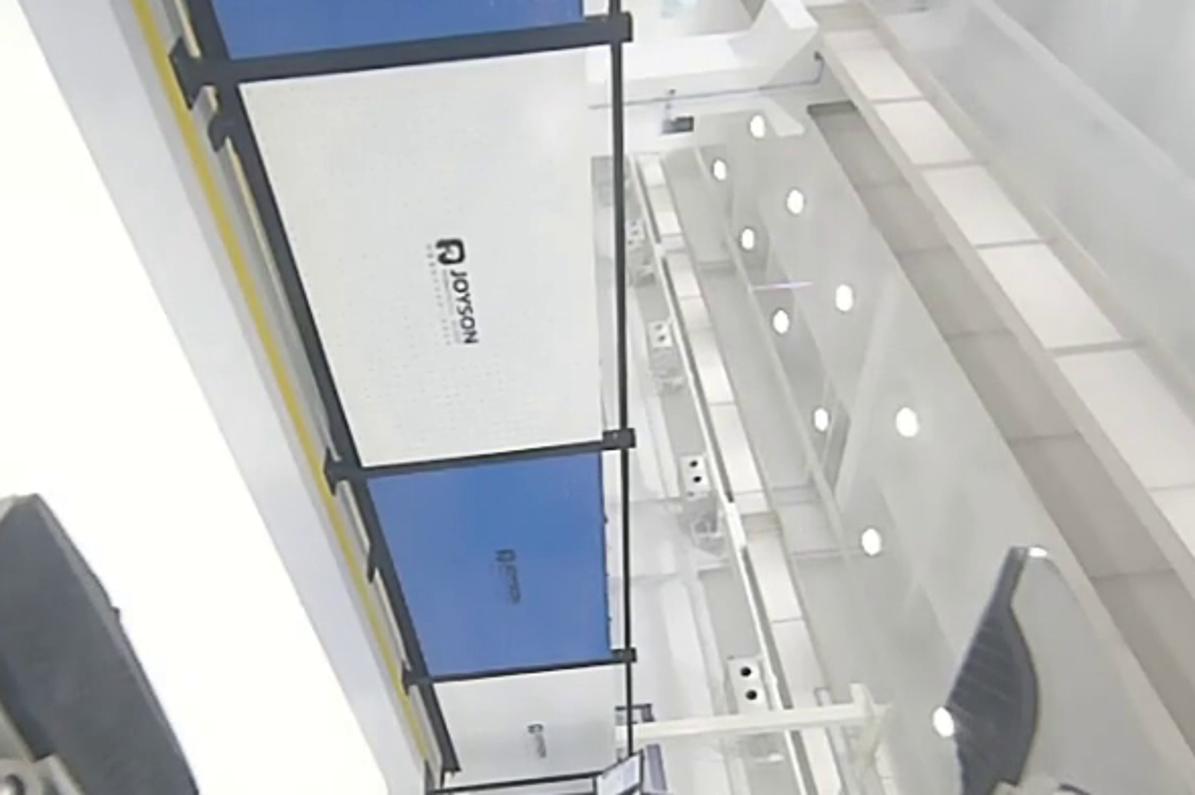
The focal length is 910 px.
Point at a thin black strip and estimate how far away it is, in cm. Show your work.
Position in the image: (587, 31)
Endpoints: (202, 76), (631, 25)
Span in the image = sqrt((631 - 202)**2 + (76 - 25)**2) = 432 px
Real span ~ 88.4 cm
Depth = focal length * real span / span in the image = 910 * 88.4 / 432 = 186.2 cm
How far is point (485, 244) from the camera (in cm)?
214.9
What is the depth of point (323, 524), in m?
2.603
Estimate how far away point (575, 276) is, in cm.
223.9
